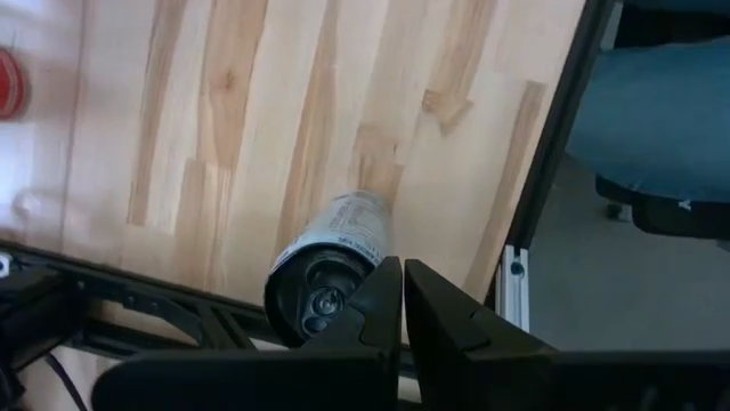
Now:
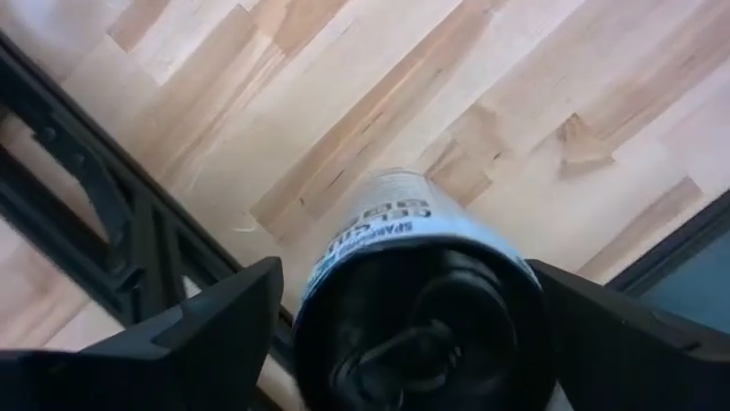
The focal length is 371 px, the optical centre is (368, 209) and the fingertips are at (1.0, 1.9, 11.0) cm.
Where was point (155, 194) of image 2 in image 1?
[208, 299]
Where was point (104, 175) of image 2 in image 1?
[173, 305]
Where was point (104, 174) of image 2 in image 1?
[173, 304]
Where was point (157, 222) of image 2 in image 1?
[217, 313]
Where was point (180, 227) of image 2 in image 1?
[232, 310]
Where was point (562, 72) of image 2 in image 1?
[400, 71]
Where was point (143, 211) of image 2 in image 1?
[205, 312]
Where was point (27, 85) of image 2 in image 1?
[105, 279]
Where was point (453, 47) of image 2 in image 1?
[324, 101]
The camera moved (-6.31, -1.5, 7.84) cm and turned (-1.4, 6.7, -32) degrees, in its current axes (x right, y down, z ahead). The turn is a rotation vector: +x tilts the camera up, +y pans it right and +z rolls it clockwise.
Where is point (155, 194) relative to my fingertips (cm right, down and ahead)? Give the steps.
Match in image 1: (208, 299)
Lens distortion: small
Corrected for the turn = (208, 299) rotated by (1.4, -6.7, 32) degrees = (133, 179)
Parallax in x = 133 − 155 = -22 px
Pixels from centre = 133 − 368 = -235 px
Depth = (focal length × move right − pixels from centre × move ahead) ÷ parallax = (371 × (-6.31) − (-235) × 7.84) ÷ (-22) = (-2341.01 − (-1842.4)) ÷ (-22) = -498.61 ÷ (-22) = 22.7 cm
Right of the camera = (x − centre x) × depth ÷ focal length = (155 − 368) × 22.7 ÷ 371 = -13.0 cm
Down from the camera = (y − centre y) × depth ÷ focal length = (194 − 209) × 22.7 ÷ 371 = -0.9 cm
From the fingertips = (right, down, depth) − fingertips = (-13.0, -0.9, 22.7) − (1.0, 1.9, 11.0) = (-14.0, -2.8, 11.7) cm
Between the fingers? no
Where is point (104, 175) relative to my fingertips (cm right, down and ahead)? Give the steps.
Match in image 1: (173, 305)
Lens distortion: small, but the point shifts too little to triangulate reliably
Depth ≈ 19.8 cm
Right of the camera ≈ -14.3 cm
Down from the camera ≈ -1.8 cm
From the fingertips = (right, down, depth) − fingertips = (-14.3, -1.8, 19.8) − (1.0, 1.9, 11.0) = (-15.3, -3.7, 8.8) cm
Between the fingers? no
